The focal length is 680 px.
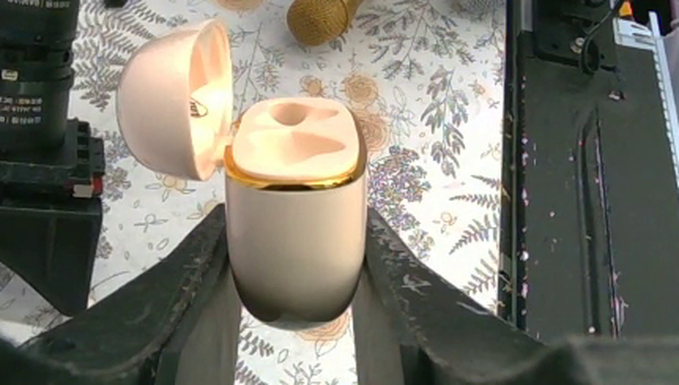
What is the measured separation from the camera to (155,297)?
0.302 feet

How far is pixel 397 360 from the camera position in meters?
0.076

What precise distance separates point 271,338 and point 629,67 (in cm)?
38.8

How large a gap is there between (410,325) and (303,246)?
0.022m

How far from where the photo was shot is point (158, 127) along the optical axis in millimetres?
98

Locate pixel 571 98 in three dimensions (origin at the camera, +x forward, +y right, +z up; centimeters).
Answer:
(55.6, 18.8, 7.7)

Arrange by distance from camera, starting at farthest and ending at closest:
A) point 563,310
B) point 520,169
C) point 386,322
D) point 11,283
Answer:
point 520,169 → point 563,310 → point 11,283 → point 386,322

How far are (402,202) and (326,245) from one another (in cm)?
38.5

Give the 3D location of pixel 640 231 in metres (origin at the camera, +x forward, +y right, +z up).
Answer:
(0.495, 0.214, -0.027)

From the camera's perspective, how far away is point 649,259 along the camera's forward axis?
48.4 cm

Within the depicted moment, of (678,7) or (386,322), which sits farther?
(678,7)

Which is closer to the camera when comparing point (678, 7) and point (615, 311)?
point (615, 311)

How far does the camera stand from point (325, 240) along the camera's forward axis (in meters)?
0.100

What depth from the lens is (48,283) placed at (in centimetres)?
36.9

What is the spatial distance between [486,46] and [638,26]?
0.154 metres

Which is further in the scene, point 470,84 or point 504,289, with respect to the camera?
point 470,84

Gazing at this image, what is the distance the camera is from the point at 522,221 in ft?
1.605

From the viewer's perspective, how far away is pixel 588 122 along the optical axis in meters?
0.546

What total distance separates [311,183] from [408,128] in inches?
16.93

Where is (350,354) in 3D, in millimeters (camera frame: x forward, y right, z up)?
(420, 6, -97)

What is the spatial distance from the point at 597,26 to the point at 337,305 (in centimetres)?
56.2

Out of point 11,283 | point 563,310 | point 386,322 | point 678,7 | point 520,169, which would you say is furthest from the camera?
point 678,7

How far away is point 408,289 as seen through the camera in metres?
0.098
